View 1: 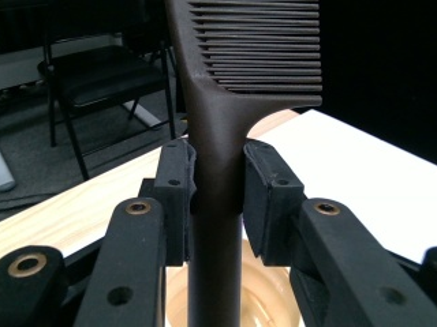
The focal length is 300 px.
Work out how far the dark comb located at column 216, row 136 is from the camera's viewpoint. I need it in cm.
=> approximately 10.1 centimetres
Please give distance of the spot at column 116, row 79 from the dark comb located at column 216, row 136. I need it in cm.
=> approximately 111.9 centimetres
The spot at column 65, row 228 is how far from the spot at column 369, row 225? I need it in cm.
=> approximately 34.9 centimetres
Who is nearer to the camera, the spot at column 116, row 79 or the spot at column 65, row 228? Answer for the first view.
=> the spot at column 65, row 228
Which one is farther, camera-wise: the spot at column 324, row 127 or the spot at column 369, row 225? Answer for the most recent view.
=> the spot at column 324, row 127
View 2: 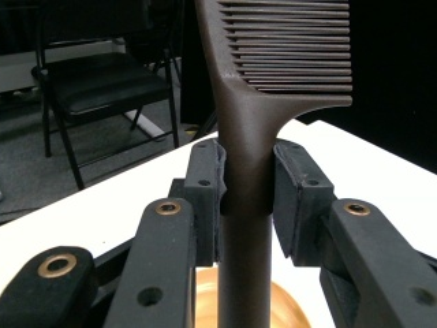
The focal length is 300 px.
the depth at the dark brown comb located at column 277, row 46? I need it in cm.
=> approximately 10.5 centimetres
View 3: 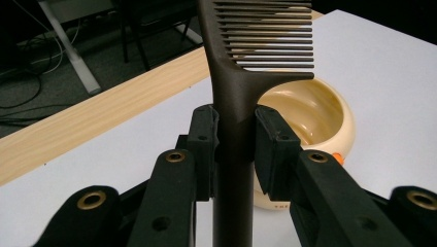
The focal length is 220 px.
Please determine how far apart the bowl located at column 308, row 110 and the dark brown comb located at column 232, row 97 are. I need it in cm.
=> approximately 14.0 centimetres
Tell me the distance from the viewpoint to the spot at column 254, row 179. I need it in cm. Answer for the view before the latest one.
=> approximately 10.1 centimetres
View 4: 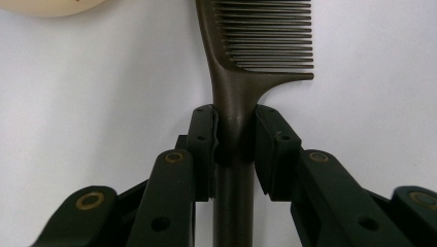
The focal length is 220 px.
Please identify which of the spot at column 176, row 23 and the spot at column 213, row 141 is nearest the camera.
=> the spot at column 213, row 141
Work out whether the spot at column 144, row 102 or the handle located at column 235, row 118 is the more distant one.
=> the spot at column 144, row 102
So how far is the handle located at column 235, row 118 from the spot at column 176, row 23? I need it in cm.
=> approximately 5.4 centimetres
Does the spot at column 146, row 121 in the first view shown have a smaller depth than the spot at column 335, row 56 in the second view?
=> no
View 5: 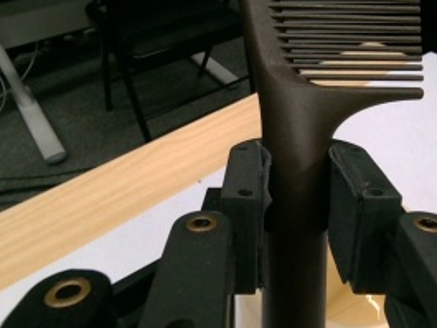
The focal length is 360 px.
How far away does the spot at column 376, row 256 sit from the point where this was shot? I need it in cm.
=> approximately 7.7 centimetres
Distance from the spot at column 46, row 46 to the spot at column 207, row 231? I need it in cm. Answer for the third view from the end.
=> approximately 201.7 centimetres
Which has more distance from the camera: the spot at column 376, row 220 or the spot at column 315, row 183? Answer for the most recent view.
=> the spot at column 315, row 183
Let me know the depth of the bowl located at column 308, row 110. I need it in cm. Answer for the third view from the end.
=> approximately 21.5 centimetres
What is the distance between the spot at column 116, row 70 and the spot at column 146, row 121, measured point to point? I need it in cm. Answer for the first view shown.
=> approximately 49.4 centimetres
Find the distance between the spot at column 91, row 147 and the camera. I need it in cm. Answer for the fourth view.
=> approximately 11.5 centimetres
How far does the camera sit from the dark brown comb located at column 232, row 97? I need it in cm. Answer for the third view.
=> approximately 10.1 centimetres
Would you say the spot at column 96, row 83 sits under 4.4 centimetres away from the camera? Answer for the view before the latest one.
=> no
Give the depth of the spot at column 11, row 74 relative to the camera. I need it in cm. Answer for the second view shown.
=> approximately 134.7 centimetres
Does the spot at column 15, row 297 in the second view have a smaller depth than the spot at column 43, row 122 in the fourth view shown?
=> yes
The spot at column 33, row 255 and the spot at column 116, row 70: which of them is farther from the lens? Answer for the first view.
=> the spot at column 116, row 70
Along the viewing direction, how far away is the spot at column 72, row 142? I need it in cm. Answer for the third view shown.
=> approximately 29.6 centimetres
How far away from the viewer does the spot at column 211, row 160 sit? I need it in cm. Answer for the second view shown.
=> approximately 9.3 centimetres
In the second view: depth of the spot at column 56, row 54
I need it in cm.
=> approximately 138.0 centimetres
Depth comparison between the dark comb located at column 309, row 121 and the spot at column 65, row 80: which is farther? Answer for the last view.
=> the spot at column 65, row 80
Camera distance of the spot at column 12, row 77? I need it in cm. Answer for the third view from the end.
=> approximately 141.6 centimetres
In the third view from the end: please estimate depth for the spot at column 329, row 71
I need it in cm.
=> approximately 34.9 centimetres
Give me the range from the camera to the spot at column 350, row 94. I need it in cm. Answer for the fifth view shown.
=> approximately 9.8 centimetres
